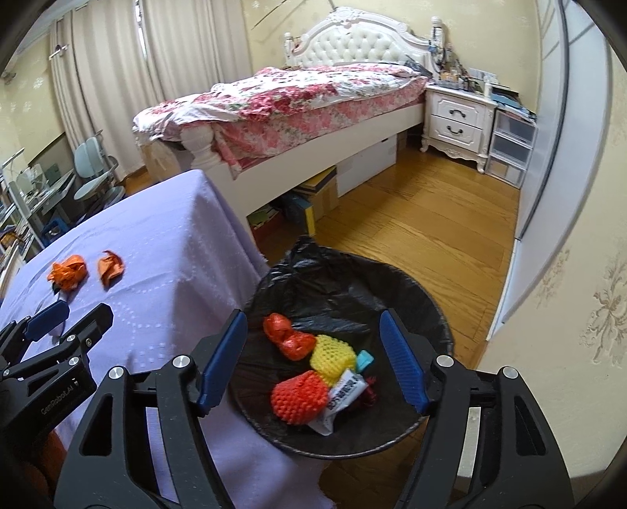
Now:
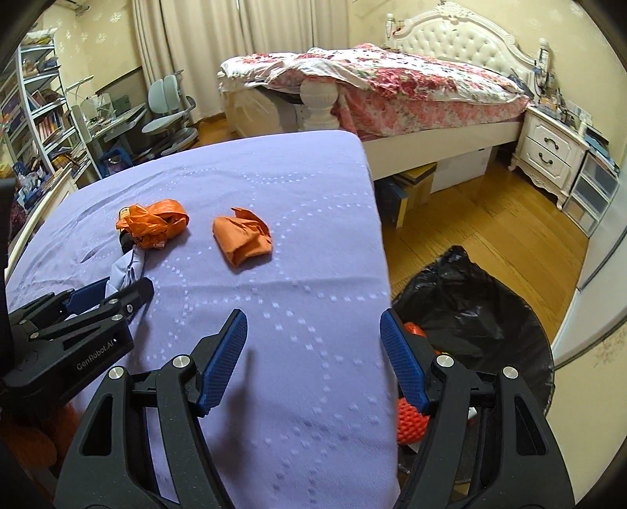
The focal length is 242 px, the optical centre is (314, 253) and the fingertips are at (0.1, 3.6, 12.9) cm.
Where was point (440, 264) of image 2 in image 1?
[290, 256]
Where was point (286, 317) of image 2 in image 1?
[122, 309]
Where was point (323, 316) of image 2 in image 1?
[138, 303]
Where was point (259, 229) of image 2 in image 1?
[113, 260]
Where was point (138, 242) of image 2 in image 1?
[61, 287]
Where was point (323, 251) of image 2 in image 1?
[146, 264]
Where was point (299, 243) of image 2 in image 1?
[136, 263]
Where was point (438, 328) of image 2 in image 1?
[314, 314]
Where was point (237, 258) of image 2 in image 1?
[105, 281]
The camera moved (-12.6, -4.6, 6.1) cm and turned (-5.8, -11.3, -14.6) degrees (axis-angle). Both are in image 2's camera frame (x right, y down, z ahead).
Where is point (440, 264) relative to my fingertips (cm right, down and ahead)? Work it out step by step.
In image 1: (290, 256)
Lens distortion: too large to triangulate
Estimated depth ~ 28.7 cm
Right of the camera ~ 16.5 cm
Down from the camera ~ 1.5 cm
Offset = (right, down, depth) - fingertips = (16.5, 1.5, 28.7) - (0.1, 3.6, 12.9) = (16.4, -2.1, 15.8) cm
If I closed now, would that point be between the fingertips? no
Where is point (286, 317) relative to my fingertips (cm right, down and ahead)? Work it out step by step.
In image 1: (122, 309)
Lens distortion: too large to triangulate
Estimated depth ~ 13.4 cm
Right of the camera ~ -1.6 cm
Down from the camera ~ 3.7 cm
Offset = (right, down, depth) - fingertips = (-1.6, 3.7, 13.4) - (0.1, 3.6, 12.9) = (-1.7, 0.1, 0.5) cm
If I closed now, would that point be between the fingertips? yes
